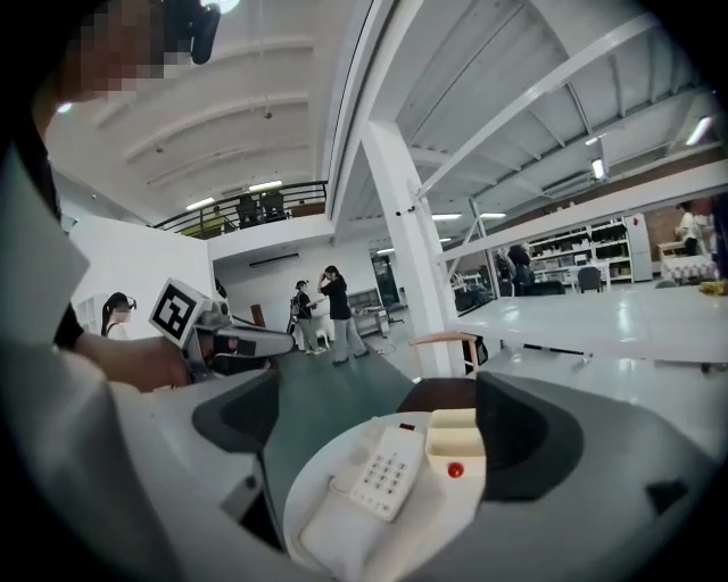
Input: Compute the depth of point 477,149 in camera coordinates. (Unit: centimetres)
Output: 55.2 cm
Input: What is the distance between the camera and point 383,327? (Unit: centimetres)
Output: 459.0 cm
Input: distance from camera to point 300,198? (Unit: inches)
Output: 145.7 in
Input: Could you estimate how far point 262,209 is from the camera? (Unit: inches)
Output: 128.8 in
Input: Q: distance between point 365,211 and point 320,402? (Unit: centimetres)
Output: 341.0 cm
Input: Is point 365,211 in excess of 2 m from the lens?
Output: yes
